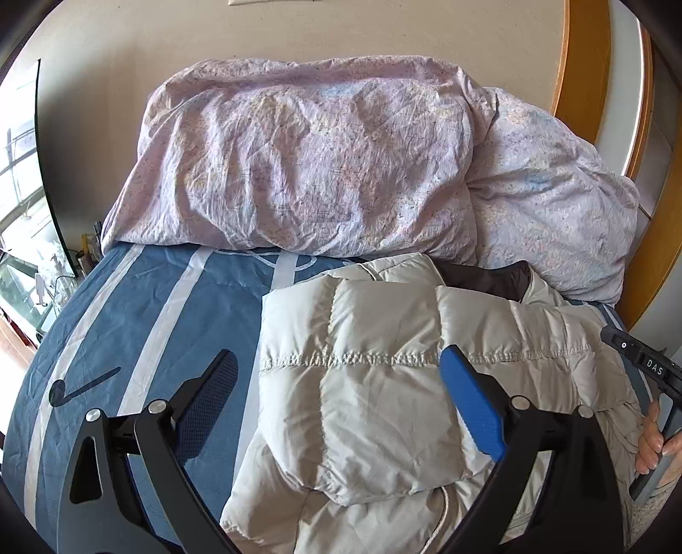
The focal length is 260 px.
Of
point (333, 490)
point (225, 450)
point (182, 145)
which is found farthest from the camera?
point (182, 145)

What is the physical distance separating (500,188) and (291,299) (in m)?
0.377

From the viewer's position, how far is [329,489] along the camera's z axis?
0.132m

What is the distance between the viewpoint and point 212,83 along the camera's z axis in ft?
0.971

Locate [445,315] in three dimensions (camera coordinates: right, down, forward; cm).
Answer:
(9.8, 3.6, 22.9)

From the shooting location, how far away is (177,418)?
61mm

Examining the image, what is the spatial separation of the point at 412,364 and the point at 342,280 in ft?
0.349

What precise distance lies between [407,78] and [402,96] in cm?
4.7

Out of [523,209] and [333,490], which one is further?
[523,209]

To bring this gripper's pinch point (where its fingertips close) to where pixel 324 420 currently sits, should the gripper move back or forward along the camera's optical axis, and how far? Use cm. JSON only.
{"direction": "forward", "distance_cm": 3.6}

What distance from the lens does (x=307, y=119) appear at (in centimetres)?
30.6

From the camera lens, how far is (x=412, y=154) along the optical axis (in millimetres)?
318

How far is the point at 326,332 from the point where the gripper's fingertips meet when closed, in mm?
89

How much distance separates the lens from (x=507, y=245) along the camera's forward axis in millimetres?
369

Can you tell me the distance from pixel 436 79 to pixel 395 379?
41.7 centimetres

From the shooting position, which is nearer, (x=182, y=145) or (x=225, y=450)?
(x=225, y=450)

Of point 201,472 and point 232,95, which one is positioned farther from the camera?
point 232,95

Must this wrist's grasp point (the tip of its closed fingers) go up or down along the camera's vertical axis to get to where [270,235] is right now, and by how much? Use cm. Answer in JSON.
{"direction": "up", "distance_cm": 8.9}

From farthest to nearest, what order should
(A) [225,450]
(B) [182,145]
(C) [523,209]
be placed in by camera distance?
(C) [523,209] → (B) [182,145] → (A) [225,450]

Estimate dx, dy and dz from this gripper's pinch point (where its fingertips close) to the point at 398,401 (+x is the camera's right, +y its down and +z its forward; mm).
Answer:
(42, 55, 40)

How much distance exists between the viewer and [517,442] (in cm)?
4.8

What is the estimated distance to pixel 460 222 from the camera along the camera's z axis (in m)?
0.342

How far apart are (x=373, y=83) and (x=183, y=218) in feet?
1.094

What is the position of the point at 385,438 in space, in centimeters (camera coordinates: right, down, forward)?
(3.1, 10.9, 15.1)

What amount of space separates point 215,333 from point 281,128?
0.267 m

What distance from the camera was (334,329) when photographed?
218mm

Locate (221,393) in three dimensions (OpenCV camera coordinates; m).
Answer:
(-0.048, 0.047, 0.091)
